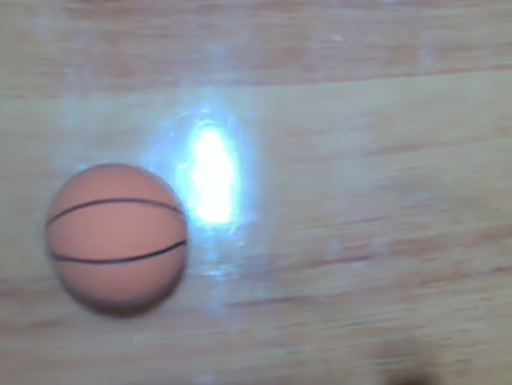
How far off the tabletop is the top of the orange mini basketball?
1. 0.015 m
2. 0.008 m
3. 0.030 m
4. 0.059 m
4.
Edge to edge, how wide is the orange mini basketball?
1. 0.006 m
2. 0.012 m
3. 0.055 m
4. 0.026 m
3.
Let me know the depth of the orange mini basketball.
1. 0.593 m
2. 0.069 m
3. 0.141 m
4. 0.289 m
4.
